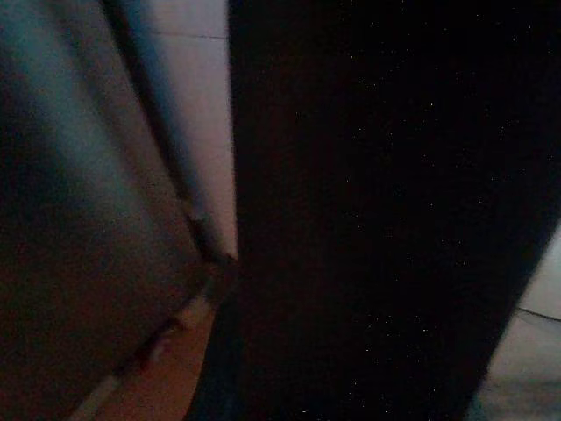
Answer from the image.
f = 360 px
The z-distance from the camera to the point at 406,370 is 6 centimetres.
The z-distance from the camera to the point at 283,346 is 6 centimetres.
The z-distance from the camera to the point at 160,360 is 93 centimetres.
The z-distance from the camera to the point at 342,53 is 5 centimetres.
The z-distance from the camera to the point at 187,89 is 73 centimetres.
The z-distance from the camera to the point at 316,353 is 6 centimetres.
